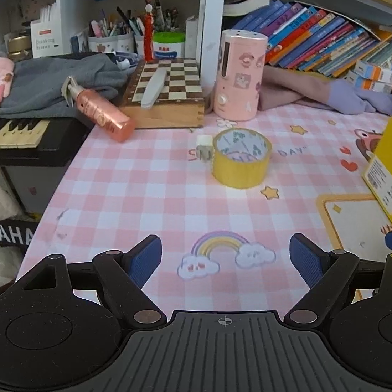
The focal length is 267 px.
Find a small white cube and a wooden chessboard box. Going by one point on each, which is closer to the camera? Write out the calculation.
Small white cube: pixel (203, 142), depth ≈ 37.5 cm
Wooden chessboard box: pixel (168, 93), depth ≈ 44.1 cm
Comparison: 37.5 < 44.1
Answer: small white cube
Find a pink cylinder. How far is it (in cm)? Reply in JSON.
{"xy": [239, 75], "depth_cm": 42.3}
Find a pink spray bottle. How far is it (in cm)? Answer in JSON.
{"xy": [102, 110], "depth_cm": 36.7}
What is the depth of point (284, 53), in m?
0.64
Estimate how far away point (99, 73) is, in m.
0.44
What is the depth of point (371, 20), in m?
0.67
